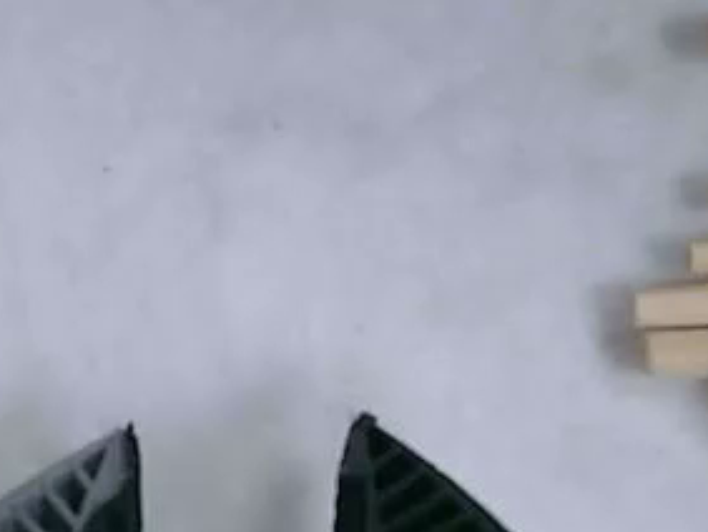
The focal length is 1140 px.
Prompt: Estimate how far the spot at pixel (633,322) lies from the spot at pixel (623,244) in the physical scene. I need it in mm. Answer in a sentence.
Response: Measured in 3D, the distance from the spot at pixel (623,244) to the spot at pixel (633,322) is 9 mm.

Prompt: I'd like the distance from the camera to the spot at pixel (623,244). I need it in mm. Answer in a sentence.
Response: From where the picture was taken, the spot at pixel (623,244) is about 132 mm away.

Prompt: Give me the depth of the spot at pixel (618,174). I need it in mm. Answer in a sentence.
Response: The spot at pixel (618,174) is at a depth of 133 mm.

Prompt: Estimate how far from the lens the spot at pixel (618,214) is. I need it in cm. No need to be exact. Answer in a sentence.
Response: From the lens, the spot at pixel (618,214) is about 13 cm away.

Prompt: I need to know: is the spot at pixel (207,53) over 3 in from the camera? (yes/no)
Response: Yes.

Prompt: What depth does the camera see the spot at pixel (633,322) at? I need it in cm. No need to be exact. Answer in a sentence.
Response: The distance between the lens and the spot at pixel (633,322) is 13 cm.

